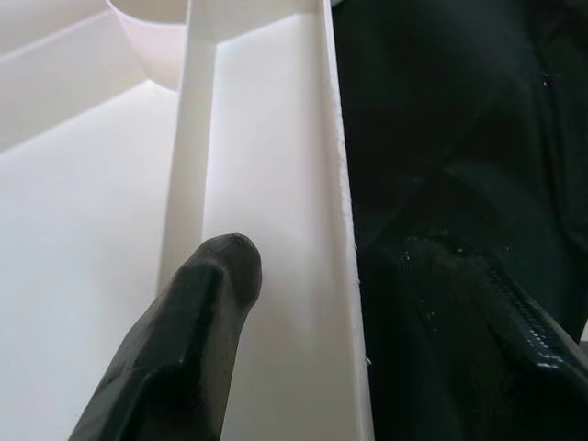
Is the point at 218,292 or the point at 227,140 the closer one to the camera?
the point at 218,292

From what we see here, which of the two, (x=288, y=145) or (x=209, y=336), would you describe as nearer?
(x=209, y=336)

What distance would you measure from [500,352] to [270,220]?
107 millimetres

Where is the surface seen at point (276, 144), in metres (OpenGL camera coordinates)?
(-0.010, 0.034, -0.174)

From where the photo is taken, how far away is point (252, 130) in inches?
7.16

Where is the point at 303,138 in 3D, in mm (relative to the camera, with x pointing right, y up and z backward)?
(3, 36, -170)

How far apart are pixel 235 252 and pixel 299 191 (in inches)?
2.78

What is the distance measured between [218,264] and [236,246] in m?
0.019

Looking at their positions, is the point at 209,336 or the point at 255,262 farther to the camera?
the point at 255,262

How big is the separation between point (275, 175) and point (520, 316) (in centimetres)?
12.0

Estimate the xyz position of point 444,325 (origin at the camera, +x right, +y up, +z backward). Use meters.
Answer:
(0.030, -0.022, -0.077)

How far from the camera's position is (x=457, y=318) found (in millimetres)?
72

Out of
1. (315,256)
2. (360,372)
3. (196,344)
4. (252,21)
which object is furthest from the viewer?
(252,21)

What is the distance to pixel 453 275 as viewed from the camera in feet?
0.242

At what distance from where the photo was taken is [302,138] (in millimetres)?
170

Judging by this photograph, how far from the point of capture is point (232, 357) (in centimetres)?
9.0

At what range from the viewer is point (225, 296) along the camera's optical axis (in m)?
0.073

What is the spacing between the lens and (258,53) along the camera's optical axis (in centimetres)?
20.3

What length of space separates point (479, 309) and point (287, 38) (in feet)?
0.589

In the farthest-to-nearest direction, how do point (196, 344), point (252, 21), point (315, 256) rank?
1. point (252, 21)
2. point (315, 256)
3. point (196, 344)

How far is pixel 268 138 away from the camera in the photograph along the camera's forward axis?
0.580 feet

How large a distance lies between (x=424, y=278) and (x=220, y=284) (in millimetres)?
46

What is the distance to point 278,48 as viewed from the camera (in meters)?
0.199
